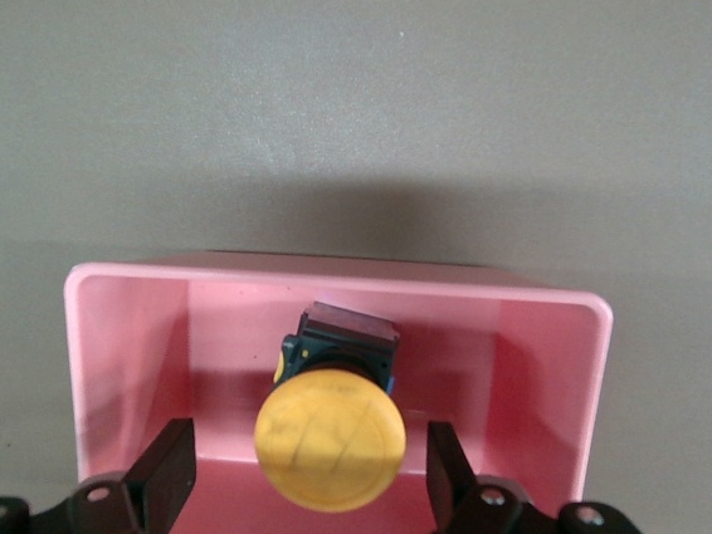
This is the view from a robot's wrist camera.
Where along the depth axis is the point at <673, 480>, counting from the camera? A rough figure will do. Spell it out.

Twenty-one centimetres.

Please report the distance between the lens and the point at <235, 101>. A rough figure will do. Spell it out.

Nineteen centimetres.

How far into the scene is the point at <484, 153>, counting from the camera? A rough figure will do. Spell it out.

Nineteen centimetres.

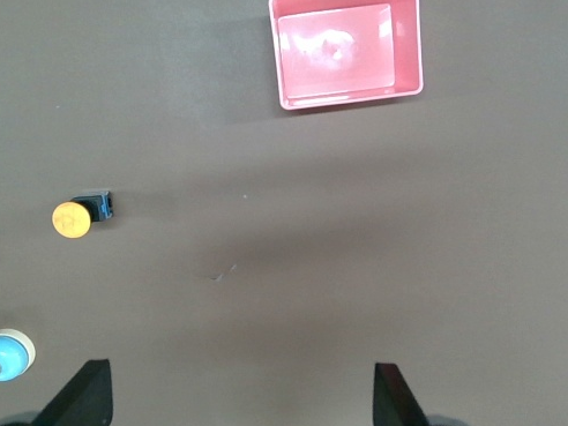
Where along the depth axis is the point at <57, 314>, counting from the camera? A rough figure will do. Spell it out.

Fifty-seven centimetres.

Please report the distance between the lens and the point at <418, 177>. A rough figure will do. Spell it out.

Fifty-four centimetres.

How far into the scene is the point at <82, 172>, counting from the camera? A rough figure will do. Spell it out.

Fifty-two centimetres.

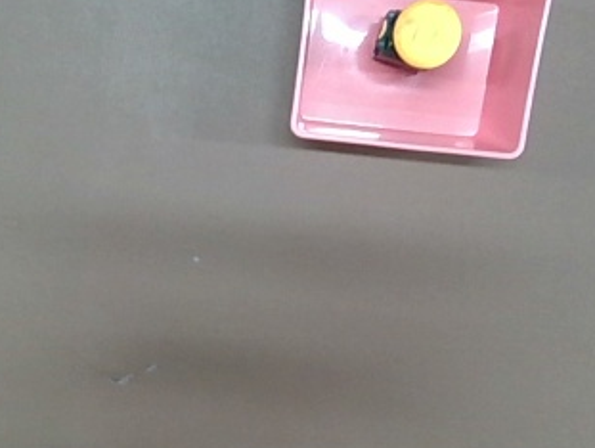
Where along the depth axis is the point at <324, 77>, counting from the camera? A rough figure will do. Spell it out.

Fifty-three centimetres.

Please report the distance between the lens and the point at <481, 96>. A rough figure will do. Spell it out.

Fifty-four centimetres.

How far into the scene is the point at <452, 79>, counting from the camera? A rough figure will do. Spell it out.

Fifty-three centimetres.

